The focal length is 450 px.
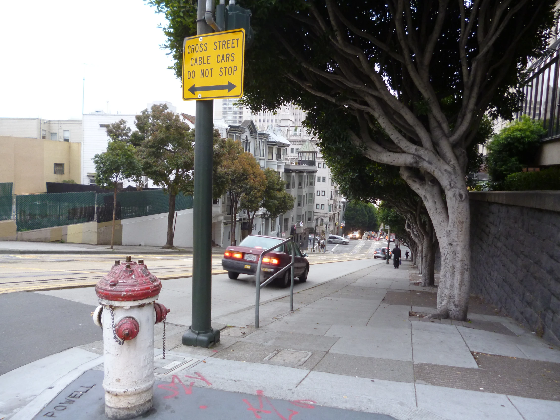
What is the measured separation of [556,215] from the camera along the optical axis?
6.67 m

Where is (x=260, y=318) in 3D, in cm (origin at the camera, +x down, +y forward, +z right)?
(190, 786, -34)

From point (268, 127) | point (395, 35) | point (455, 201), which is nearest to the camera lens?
point (455, 201)

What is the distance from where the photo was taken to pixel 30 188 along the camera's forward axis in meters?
35.5

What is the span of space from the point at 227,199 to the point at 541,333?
34933 mm

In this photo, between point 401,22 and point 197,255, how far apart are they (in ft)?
19.3

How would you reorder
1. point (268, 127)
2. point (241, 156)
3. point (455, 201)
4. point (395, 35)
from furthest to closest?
point (268, 127)
point (241, 156)
point (395, 35)
point (455, 201)

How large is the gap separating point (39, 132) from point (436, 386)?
2071 inches

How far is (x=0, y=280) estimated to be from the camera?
30.3ft

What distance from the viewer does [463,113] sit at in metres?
8.67

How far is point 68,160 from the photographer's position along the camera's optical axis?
40938mm

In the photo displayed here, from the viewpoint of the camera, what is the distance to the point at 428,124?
9977 mm

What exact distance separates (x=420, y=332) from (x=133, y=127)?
137 feet

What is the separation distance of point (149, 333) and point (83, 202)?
24.3 metres

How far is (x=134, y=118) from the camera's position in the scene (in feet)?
142

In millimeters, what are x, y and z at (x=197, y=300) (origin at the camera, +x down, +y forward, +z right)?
(1131, 5582, -1030)

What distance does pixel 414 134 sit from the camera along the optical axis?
919 cm

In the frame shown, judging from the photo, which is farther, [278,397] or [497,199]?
[497,199]

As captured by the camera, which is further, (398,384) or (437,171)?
(437,171)

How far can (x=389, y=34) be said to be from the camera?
9336mm

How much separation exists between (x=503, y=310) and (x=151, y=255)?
60.2 ft

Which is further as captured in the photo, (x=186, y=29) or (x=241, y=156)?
(x=241, y=156)

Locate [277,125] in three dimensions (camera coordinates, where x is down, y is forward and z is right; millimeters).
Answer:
(-13614, 72250, -388)
